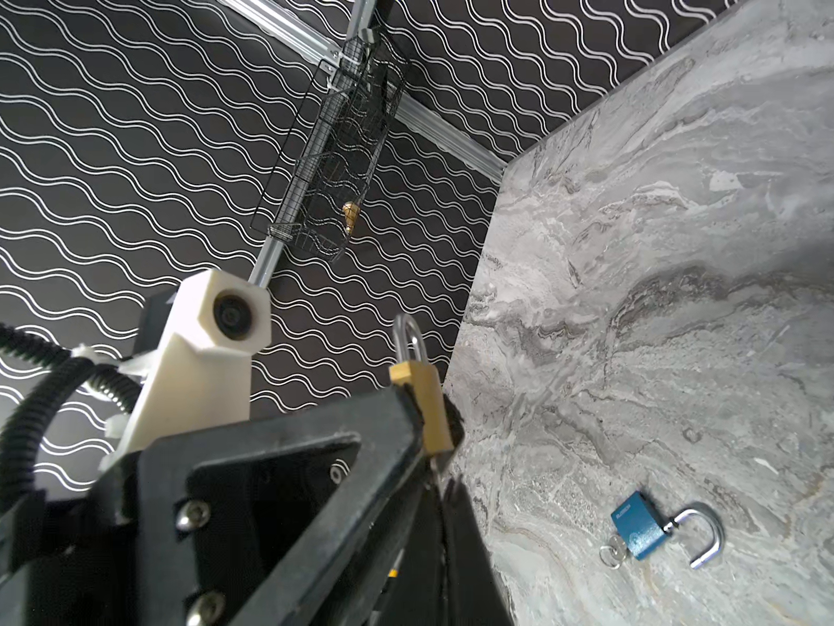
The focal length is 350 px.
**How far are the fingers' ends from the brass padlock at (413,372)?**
about 3.4 cm

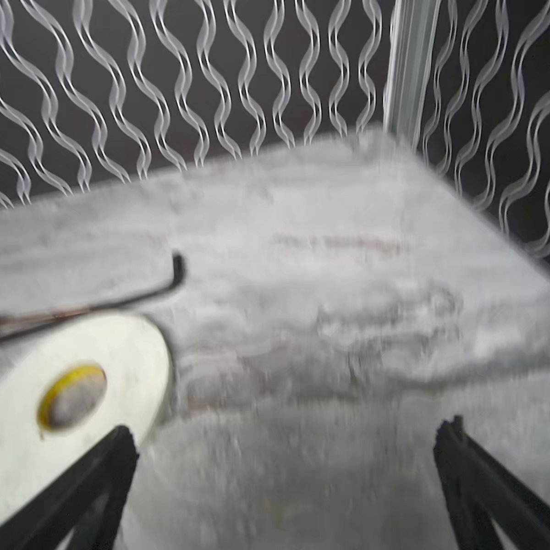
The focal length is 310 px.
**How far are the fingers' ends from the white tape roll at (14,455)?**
about 17.6 cm

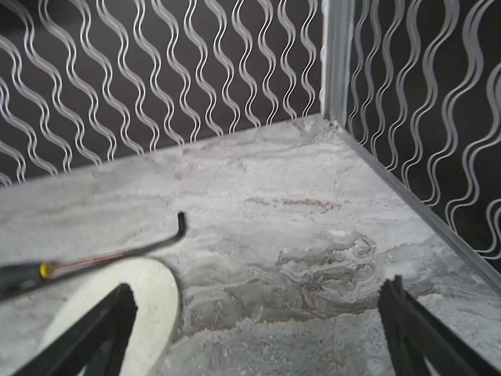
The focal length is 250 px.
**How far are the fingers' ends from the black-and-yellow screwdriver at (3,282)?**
about 31.8 cm

